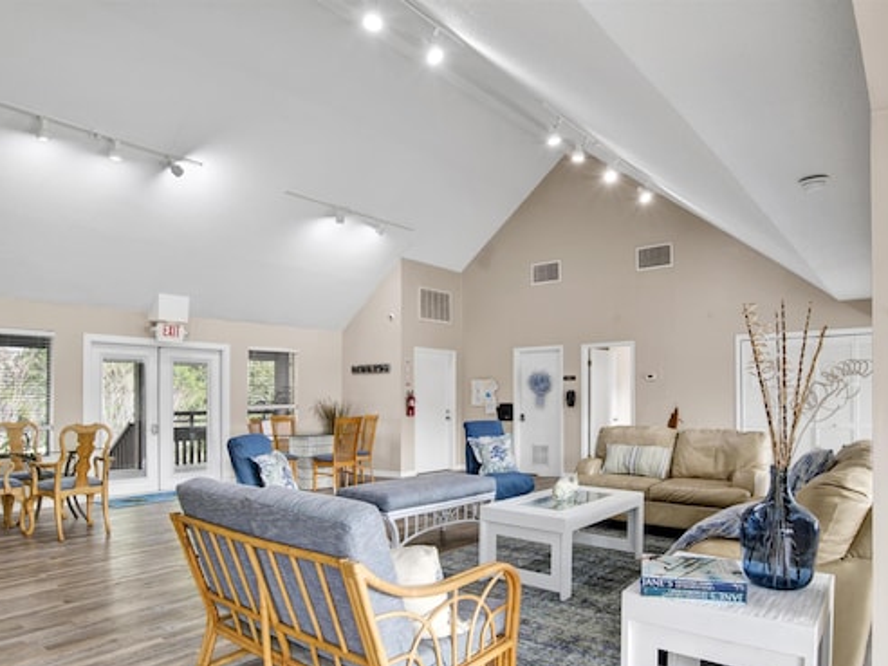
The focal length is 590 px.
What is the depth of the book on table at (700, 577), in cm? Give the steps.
Edge pixels: (640, 571), (748, 582)
Actual size ≈ 34.7 cm
Size in the image = sqrt((748 - 640)^2 + (582 - 571)^2) = 109 px
Depth = focal length * actual size / size in the image = 590 * 34.7 / 109 = 187.8 cm
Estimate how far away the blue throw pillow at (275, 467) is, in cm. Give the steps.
Edge pixels: (275, 450), (288, 489)
Actual size ≈ 27.2 cm
Size in the image = sqrt((288 - 275)^2 + (489 - 450)^2) = 41 px
Depth = focal length * actual size / size in the image = 590 * 27.2 / 41 = 391.4 cm
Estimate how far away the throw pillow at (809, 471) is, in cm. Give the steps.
Edge pixels: (788, 485), (833, 450)
Actual size ≈ 34.4 cm
Size in the image = sqrt((833 - 788)^2 + (485 - 450)^2) = 57 px
Depth = focal length * actual size / size in the image = 590 * 34.4 / 57 = 356.1 cm
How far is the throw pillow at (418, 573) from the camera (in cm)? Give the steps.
Edge pixels: (416, 544), (435, 638)
Actual size ≈ 32.3 cm
Size in the image = sqrt((435 - 416)^2 + (638 - 544)^2) = 96 px
Depth = focal length * actual size / size in the image = 590 * 32.3 / 96 = 198.5 cm
